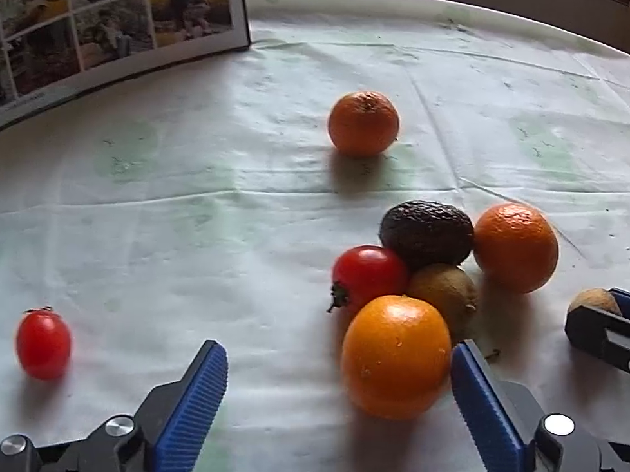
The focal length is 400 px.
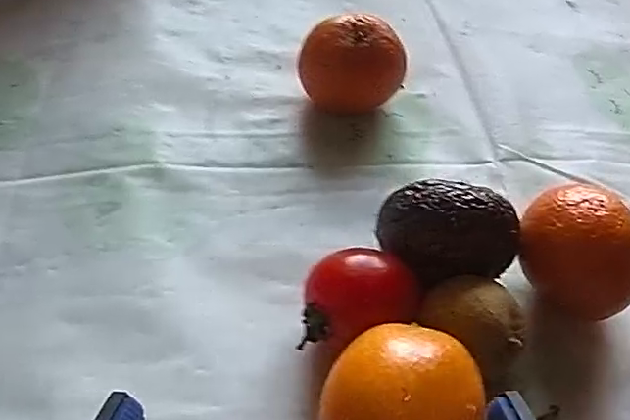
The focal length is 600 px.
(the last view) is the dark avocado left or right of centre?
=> right
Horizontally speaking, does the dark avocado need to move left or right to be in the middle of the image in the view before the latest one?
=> left
